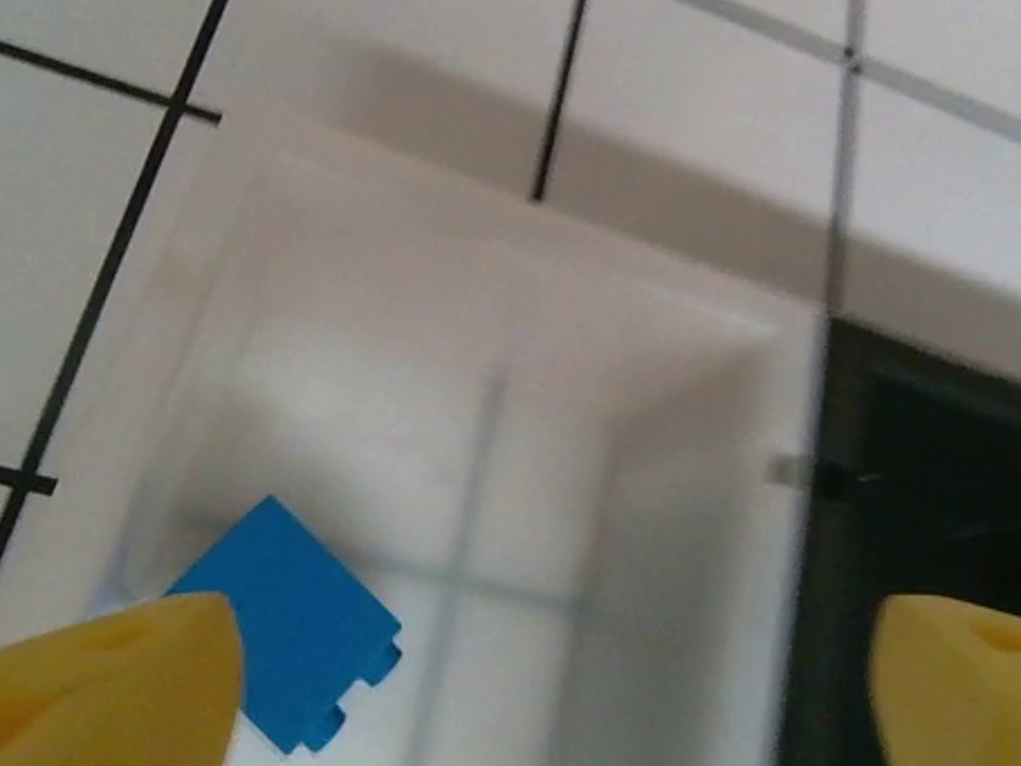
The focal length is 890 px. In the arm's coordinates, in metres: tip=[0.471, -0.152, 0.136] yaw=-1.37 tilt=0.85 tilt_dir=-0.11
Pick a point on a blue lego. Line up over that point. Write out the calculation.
Blue lego: at (317, 634)
Spot straight below the gripper: (393, 633)
Error right in the picture ≈ -0.015 m
Error up in the picture ≈ 0.000 m
Picture right, in the arm's axes = (cos(yaw), sin(yaw)) = (cos(-1.37), sin(-1.37)) = (0.199, -0.980)
Picture up, in the arm's axes = (-sin(yaw), cos(yaw)) = (0.980, 0.199)
Move = error right · picture right + error up · picture up = -0.015 · (0.199, -0.980) + 0.000 · (0.980, 0.199) = (-0.003, 0.015) m
Goal = tip + move = (0.471, -0.152) + (-0.003, 0.015) = (0.468, -0.137) m
Distance to move = √((-0.003)² + 0.015²) = 0.015 m
Lined up before the move (within 0.02 m)? 0.015 < 0.02, so yes
